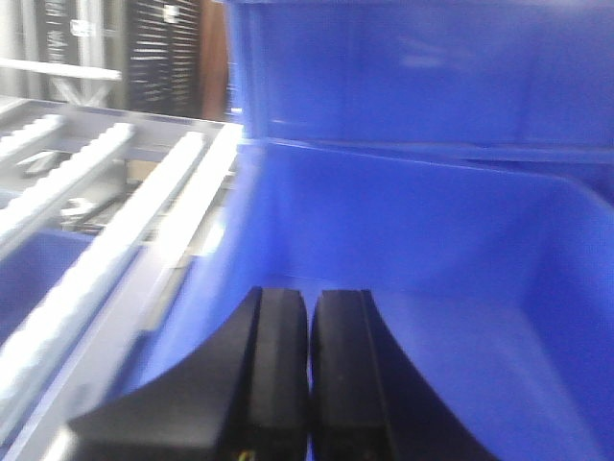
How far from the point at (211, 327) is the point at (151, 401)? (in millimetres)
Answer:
203
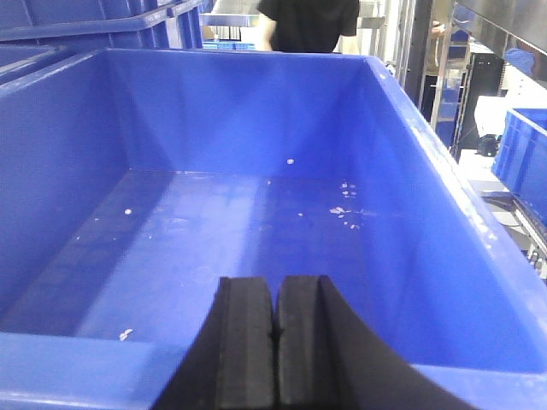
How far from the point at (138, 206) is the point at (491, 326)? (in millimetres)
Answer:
429
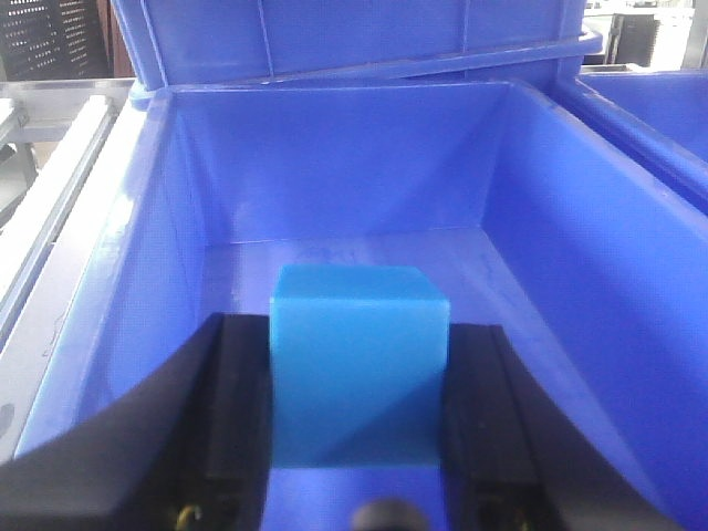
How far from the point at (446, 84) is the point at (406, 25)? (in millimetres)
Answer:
67
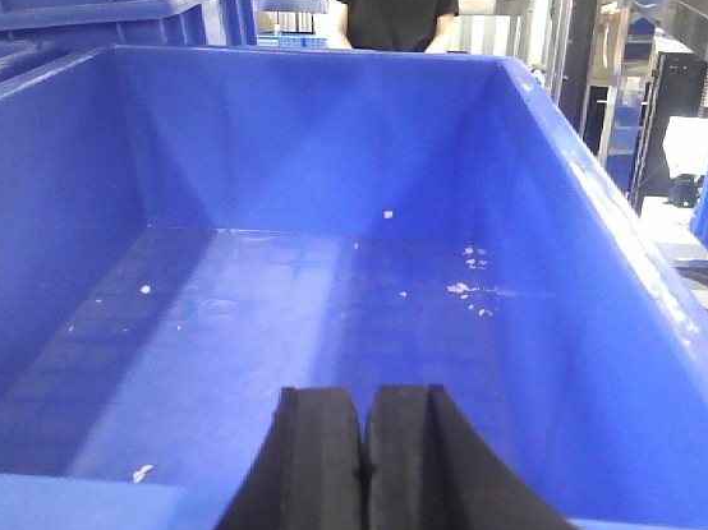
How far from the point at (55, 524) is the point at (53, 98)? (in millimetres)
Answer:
380
